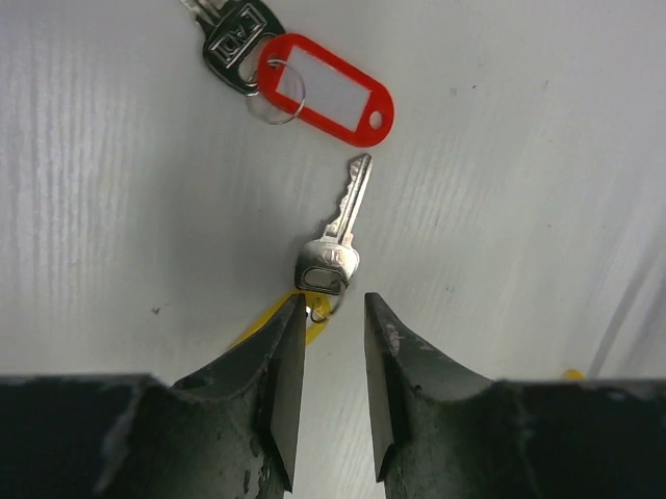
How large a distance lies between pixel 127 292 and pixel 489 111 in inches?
5.59

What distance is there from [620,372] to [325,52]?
0.860 ft

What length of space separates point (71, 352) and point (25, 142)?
0.06m

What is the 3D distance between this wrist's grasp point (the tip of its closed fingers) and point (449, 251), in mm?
54

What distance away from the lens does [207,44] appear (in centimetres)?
11.0

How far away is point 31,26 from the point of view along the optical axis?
97mm

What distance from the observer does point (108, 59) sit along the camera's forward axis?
105 mm

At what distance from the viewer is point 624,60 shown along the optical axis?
0.17m

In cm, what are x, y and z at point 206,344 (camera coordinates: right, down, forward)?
(-4.7, 3.4, 14.2)

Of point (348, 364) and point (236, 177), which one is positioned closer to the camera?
point (236, 177)

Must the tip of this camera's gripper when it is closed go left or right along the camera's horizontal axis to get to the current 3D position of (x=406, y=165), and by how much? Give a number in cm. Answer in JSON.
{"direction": "right", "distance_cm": 2.7}

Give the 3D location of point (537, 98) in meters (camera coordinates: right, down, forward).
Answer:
(0.078, -0.059, 0.159)

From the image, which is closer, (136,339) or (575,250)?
(136,339)

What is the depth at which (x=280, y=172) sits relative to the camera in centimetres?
13.1

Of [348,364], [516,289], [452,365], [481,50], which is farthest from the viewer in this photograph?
[516,289]

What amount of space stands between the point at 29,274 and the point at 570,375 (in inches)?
10.24

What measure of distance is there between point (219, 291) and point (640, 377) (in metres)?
0.28

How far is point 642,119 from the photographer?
0.604ft

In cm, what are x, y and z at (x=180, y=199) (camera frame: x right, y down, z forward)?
(-4.8, -1.5, 12.3)

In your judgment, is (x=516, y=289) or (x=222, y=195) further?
(x=516, y=289)

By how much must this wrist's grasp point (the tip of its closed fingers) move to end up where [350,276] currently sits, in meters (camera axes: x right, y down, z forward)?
(0.006, -0.009, 0.003)

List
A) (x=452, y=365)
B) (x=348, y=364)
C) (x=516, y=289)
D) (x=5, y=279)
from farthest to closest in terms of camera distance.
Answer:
(x=516, y=289) → (x=348, y=364) → (x=5, y=279) → (x=452, y=365)

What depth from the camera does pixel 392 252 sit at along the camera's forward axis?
0.518 feet

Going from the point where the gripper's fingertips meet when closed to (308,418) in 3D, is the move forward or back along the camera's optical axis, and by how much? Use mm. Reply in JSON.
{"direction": "forward", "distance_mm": 21}

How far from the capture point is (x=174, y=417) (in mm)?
39

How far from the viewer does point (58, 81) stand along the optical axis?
0.10m

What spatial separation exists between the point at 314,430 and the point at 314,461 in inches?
0.69
